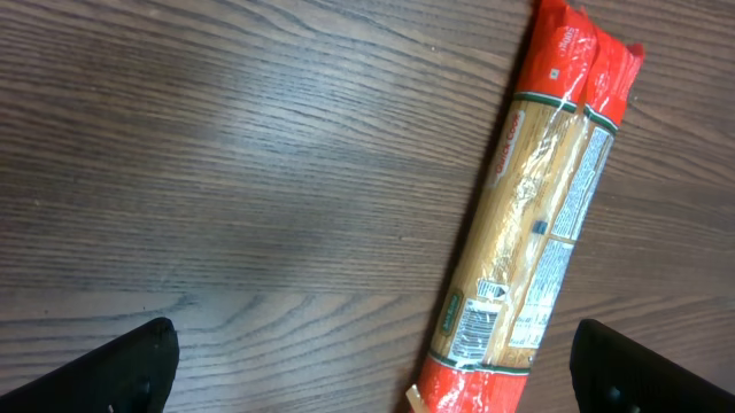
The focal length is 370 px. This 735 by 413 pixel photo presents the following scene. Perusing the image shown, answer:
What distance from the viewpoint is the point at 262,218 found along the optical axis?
207mm

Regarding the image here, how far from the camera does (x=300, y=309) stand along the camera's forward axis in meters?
0.228

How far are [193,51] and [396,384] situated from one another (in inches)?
9.69

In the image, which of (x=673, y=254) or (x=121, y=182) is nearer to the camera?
(x=121, y=182)

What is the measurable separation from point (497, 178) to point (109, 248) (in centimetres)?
22.0

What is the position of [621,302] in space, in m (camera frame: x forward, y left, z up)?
(0.341, -0.234, -0.088)

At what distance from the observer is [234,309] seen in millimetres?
213

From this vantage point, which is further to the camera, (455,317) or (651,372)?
(455,317)

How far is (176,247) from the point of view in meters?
0.194

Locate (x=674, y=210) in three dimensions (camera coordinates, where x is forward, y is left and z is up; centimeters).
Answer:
(33.9, -28.2, -0.3)

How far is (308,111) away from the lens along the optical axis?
0.667ft

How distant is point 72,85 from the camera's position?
6.45 inches

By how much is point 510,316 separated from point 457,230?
2.65 inches

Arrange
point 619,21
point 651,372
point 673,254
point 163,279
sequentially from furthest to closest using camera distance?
point 673,254 > point 619,21 > point 163,279 > point 651,372

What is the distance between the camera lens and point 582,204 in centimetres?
25.1

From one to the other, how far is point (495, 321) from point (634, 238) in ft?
0.583

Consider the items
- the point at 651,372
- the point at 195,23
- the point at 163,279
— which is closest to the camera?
the point at 651,372

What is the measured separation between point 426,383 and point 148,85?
0.802ft

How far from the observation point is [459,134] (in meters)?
0.240

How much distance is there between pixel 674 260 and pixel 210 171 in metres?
0.418

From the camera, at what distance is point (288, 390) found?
23.8cm

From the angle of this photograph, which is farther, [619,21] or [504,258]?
[619,21]

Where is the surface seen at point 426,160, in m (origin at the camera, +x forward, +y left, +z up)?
(0.235, -0.037, 0.030)
